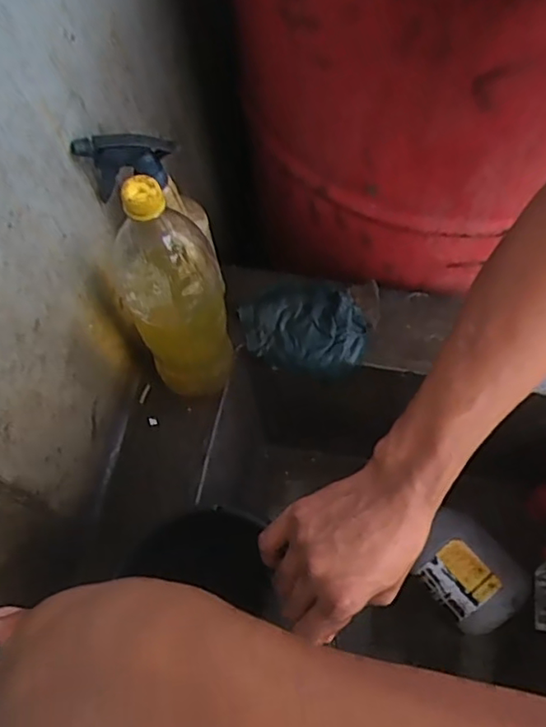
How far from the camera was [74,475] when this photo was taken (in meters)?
0.627

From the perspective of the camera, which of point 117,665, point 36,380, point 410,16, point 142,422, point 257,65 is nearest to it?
point 117,665

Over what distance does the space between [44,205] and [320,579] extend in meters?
0.372

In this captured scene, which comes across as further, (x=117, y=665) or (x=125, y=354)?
(x=125, y=354)

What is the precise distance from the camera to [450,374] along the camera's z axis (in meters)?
0.398

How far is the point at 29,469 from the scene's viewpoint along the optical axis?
540mm

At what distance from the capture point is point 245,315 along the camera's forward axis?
2.501 feet

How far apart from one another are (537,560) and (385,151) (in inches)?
30.85

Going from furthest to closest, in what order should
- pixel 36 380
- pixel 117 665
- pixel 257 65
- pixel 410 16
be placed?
pixel 257 65
pixel 36 380
pixel 410 16
pixel 117 665

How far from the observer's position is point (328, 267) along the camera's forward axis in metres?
0.873

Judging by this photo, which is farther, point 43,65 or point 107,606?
point 43,65

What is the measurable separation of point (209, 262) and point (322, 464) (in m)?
0.676

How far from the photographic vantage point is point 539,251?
370mm

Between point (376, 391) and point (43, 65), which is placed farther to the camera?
point (376, 391)

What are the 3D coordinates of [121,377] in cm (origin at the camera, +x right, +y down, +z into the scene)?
(-17.9, 1.8, 70.6)

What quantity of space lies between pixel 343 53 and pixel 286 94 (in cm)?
10.4

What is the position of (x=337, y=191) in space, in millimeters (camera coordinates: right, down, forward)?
(76, -202, 697)

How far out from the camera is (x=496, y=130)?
55.4cm

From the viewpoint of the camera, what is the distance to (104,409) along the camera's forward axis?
680 millimetres

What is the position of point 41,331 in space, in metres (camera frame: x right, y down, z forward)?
(-0.202, -0.028, 0.526)

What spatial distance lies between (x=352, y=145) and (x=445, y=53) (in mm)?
146

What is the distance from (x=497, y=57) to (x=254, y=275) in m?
0.394

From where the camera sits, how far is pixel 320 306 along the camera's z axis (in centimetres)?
74.2
